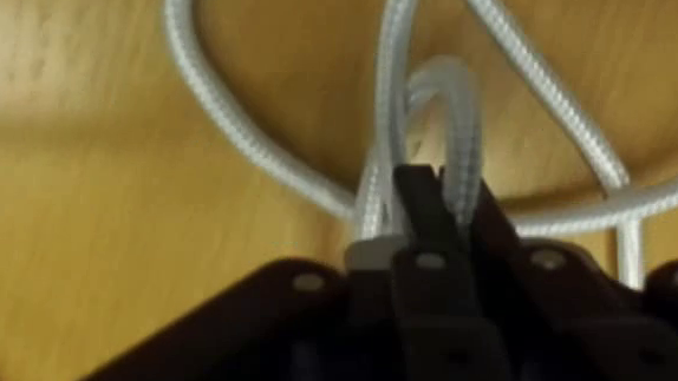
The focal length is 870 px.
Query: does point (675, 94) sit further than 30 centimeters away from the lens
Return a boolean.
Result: False
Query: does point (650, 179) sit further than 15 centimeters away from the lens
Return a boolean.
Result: True
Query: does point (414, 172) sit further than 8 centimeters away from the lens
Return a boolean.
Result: True
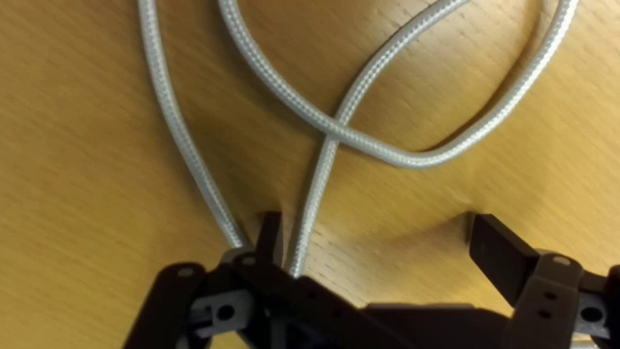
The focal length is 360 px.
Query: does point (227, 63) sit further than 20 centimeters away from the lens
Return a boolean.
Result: False
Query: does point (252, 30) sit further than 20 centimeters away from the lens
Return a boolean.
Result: False
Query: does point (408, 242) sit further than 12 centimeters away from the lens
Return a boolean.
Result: True
